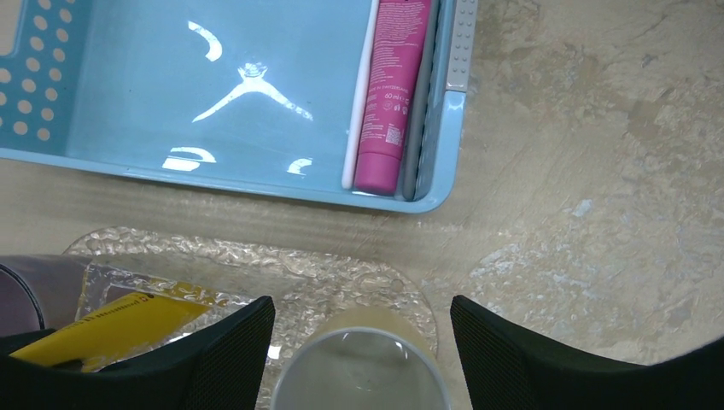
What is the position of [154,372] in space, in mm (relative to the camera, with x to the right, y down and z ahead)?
(-38, 29, 65)

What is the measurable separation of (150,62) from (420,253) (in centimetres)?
25.3

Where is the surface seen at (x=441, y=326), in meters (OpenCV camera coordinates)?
(0.052, 0.083, 0.263)

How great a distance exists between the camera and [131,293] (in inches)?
7.43

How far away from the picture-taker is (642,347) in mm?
255

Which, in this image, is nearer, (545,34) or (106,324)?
(106,324)

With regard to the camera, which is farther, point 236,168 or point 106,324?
point 236,168

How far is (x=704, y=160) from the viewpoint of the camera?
260 mm

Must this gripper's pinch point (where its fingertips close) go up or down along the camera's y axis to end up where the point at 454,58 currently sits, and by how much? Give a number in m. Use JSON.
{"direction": "up", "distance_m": 0.114}

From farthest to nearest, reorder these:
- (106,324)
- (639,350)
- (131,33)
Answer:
(131,33)
(639,350)
(106,324)

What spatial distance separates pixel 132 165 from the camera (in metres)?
0.279

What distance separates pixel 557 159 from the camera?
26.6cm

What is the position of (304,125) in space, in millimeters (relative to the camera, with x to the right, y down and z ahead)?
(-47, -62, 274)

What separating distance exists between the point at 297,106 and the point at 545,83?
0.602 feet

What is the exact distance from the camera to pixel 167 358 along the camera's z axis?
3.11 inches

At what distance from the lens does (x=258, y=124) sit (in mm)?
277

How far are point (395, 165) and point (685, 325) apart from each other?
0.230 meters

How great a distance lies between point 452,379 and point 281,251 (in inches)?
6.01

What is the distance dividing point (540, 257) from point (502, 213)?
4.0cm

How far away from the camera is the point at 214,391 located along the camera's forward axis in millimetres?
86

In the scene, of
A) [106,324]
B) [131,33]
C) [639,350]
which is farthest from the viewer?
[131,33]

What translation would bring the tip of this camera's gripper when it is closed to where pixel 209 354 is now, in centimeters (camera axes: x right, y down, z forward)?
(-3.4, -0.3, -6.2)

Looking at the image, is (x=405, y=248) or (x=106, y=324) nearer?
(x=106, y=324)

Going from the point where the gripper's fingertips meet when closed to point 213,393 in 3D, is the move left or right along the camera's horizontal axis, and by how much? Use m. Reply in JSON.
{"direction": "left", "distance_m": 0.034}

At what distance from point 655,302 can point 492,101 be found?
182mm

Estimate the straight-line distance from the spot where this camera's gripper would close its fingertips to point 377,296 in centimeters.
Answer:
12.3

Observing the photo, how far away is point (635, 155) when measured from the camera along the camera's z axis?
0.263 metres
